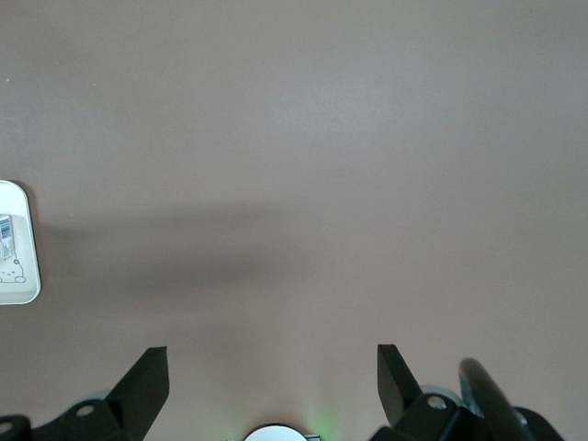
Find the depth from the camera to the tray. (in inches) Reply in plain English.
24.2 inches.
